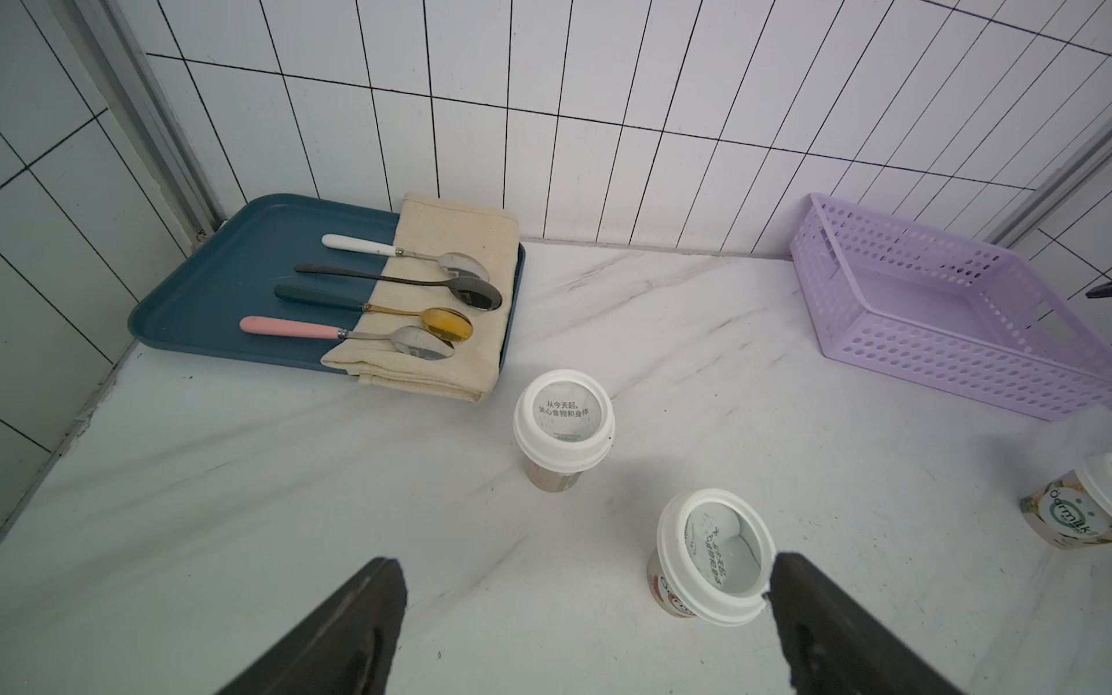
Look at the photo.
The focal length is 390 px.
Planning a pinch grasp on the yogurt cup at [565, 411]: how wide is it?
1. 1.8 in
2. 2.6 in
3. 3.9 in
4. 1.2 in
2
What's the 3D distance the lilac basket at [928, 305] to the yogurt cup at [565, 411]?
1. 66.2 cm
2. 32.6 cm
1
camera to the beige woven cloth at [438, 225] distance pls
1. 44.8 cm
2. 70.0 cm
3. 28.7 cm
1
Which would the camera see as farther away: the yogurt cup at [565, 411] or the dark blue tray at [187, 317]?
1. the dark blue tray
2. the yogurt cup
1
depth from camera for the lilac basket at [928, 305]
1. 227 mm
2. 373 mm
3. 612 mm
3
